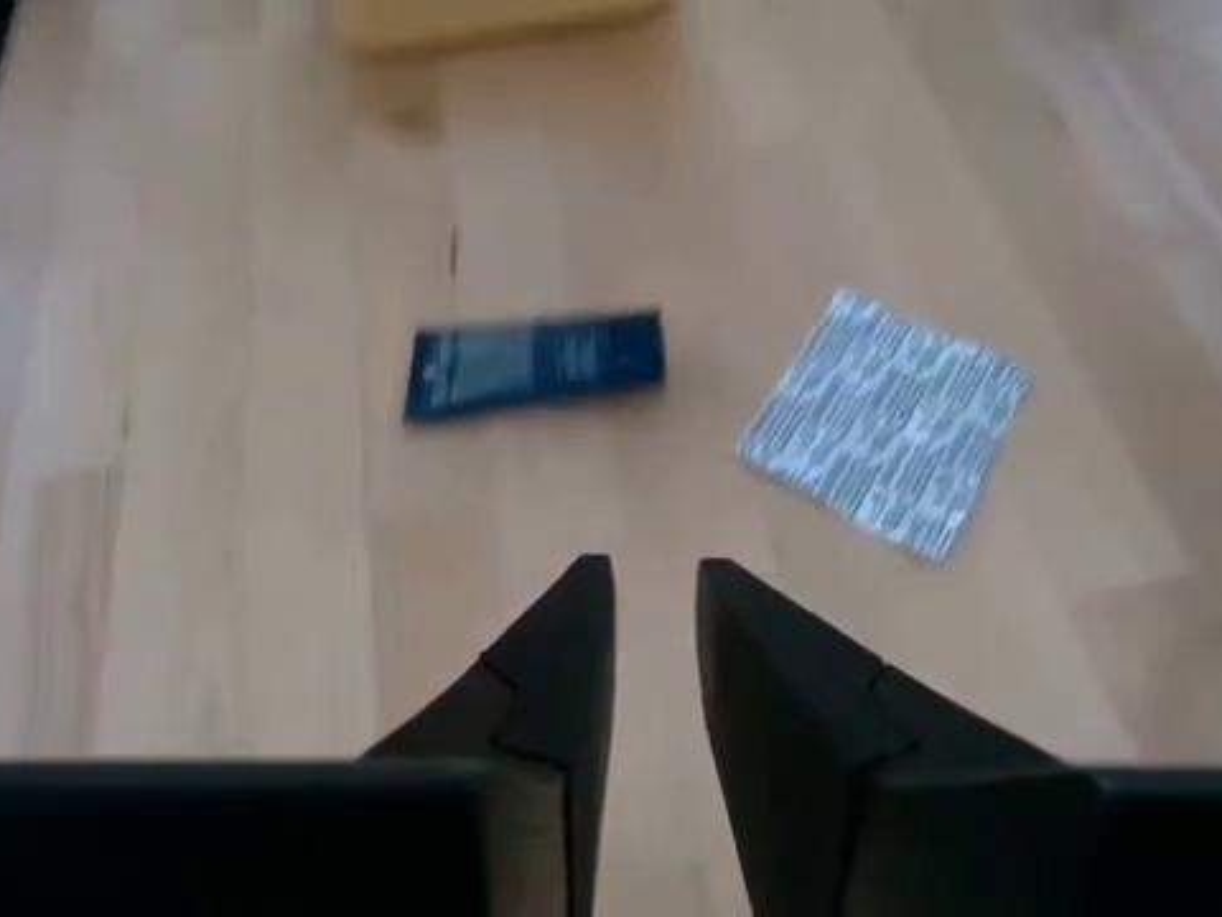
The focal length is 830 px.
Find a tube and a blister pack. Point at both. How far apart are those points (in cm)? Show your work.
Tube: pixel (533, 362), depth ≈ 31.2 cm
Blister pack: pixel (887, 421), depth ≈ 31.3 cm
Difference in the image plane ≈ 13.6 cm
Depth difference = 31.3 − 31.2 = 0.1 cm
Distance = √(difference in the image plane² + depth difference²) = √(13.6² + 0.1²) = 13.6 cm
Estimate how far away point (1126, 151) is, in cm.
37.5
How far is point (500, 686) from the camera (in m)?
0.069
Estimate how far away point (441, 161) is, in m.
0.391
